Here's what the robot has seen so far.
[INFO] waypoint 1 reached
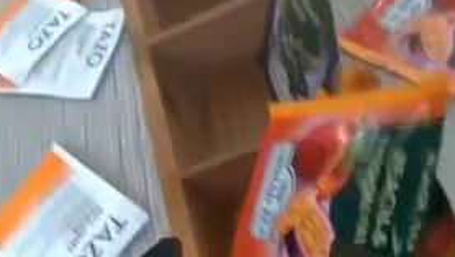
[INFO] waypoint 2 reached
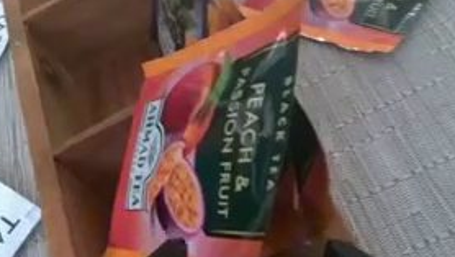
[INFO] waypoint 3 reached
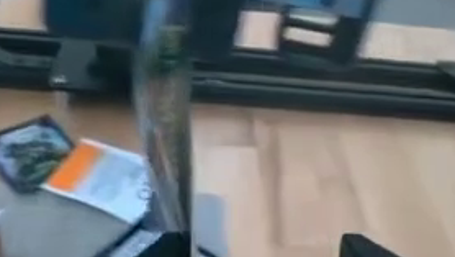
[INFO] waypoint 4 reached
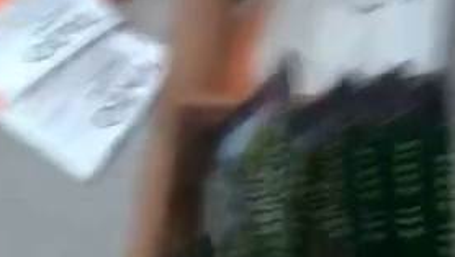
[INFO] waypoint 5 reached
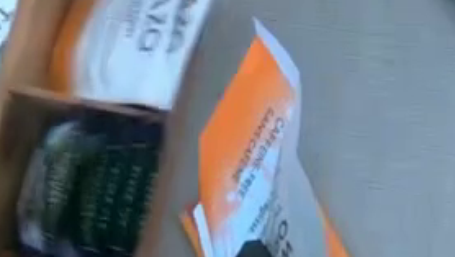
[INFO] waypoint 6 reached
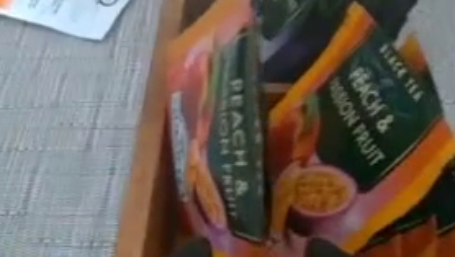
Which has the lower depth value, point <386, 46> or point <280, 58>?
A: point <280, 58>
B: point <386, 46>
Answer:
B
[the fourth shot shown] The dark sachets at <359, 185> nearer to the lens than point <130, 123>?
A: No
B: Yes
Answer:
B
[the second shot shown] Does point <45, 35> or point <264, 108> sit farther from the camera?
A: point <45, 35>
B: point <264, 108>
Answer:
A
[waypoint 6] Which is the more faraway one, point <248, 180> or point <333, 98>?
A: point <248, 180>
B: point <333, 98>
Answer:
B
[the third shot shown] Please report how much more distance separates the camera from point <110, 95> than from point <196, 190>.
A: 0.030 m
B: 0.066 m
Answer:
B
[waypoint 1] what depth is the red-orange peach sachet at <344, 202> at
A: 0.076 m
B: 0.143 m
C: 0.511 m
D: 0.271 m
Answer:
B
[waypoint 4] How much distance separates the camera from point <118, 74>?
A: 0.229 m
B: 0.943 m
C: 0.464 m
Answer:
A
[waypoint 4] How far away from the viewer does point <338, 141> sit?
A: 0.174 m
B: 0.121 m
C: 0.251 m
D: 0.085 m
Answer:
B
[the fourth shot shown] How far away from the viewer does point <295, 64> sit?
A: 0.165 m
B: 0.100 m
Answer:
A
